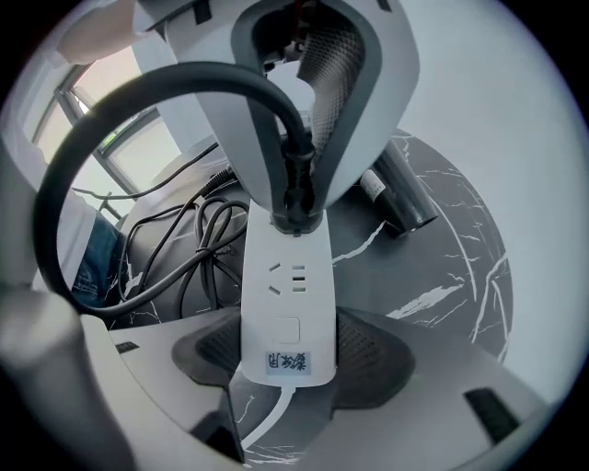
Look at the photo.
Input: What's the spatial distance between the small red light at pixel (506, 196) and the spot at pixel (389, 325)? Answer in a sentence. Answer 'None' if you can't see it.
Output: None
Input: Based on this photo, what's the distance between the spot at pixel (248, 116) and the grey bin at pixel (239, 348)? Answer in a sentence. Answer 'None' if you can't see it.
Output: None
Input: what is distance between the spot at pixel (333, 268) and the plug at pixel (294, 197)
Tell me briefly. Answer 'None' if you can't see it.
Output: Roughly 7.8 centimeters in a straight line.
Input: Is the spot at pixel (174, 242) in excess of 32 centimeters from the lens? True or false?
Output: False
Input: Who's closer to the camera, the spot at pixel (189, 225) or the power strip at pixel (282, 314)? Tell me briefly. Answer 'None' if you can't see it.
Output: Closer: the power strip at pixel (282, 314)
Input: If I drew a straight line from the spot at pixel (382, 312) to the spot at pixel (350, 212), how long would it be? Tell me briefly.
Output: Around 10.3 centimeters.
